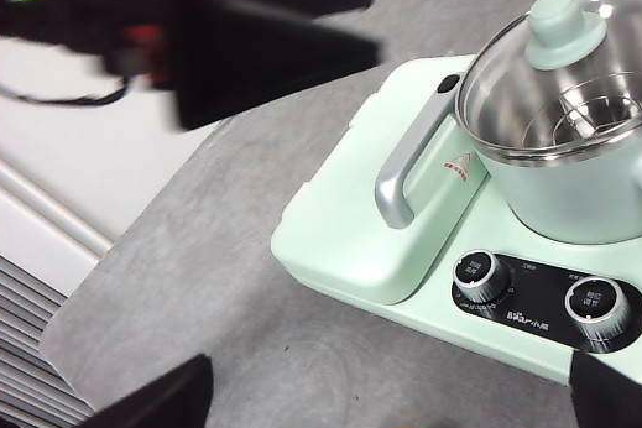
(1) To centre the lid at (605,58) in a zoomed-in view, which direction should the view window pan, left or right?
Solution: right
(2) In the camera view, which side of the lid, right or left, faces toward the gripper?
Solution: left
